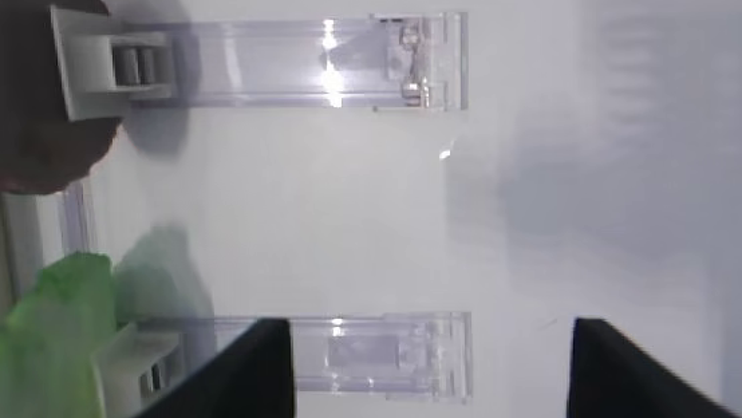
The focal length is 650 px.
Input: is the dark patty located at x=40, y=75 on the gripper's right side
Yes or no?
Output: No
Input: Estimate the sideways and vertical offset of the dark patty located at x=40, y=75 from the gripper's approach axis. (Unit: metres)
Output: Left by 0.128 m, then up by 0.035 m
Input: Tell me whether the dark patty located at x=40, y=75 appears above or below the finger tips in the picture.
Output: Above
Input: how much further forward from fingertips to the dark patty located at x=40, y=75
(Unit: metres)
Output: 0.116 m
